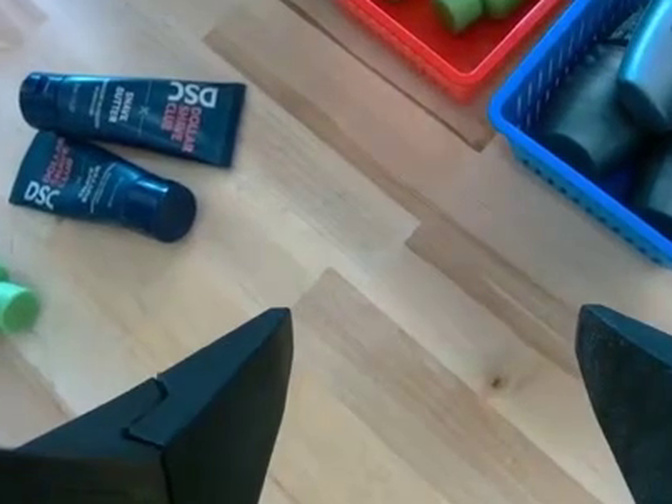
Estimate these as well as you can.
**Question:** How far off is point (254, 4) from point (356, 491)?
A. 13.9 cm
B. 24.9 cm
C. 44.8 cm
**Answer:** B

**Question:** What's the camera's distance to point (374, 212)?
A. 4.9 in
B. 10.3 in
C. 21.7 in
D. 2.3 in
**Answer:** B

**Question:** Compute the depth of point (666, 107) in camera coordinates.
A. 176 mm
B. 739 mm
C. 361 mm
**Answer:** A

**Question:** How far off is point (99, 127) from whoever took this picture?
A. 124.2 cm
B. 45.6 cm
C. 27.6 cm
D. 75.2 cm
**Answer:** C

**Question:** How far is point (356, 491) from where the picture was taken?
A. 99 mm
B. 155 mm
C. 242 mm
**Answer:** C

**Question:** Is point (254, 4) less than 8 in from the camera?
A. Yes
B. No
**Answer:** B

